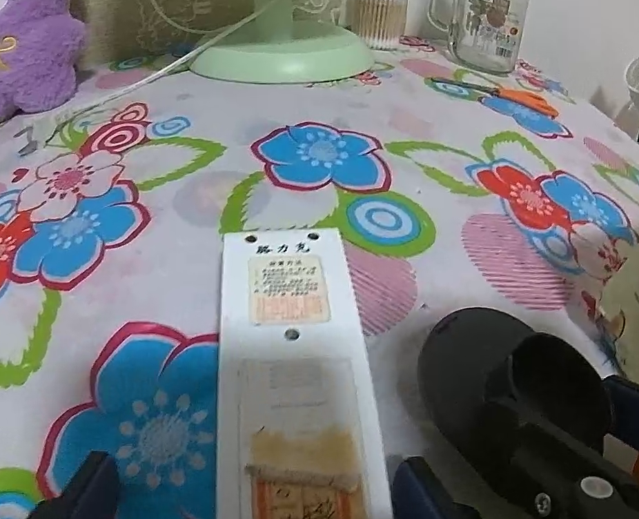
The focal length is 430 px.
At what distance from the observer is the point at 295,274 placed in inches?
5.63

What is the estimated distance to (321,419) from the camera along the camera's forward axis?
10.6cm

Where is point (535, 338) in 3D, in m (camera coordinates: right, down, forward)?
(0.068, 0.021, 0.118)

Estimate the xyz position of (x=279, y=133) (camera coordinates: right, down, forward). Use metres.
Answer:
(-0.023, -0.079, 0.257)

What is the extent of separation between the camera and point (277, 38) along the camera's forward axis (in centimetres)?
35.1

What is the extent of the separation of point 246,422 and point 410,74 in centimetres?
35.8

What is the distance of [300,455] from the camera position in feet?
0.321

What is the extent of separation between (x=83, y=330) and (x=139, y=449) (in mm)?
57

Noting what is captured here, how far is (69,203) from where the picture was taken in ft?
0.665

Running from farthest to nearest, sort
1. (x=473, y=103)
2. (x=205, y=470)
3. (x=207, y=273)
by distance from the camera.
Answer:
(x=473, y=103) → (x=207, y=273) → (x=205, y=470)

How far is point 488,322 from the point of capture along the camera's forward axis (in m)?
0.132

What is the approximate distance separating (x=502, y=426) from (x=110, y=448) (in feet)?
0.380

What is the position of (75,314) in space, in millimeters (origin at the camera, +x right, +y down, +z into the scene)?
(-97, 19, 149)

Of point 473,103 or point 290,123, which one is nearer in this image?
point 290,123

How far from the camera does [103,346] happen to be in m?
0.139

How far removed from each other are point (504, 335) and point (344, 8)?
469 mm

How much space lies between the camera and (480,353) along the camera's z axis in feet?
0.394

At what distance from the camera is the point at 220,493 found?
0.292 feet

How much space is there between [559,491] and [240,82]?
34.2 centimetres

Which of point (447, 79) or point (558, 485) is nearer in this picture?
point (558, 485)

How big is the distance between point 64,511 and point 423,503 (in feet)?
0.269

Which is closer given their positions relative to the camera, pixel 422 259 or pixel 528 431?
pixel 528 431

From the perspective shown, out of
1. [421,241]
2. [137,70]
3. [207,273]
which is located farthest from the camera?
[137,70]
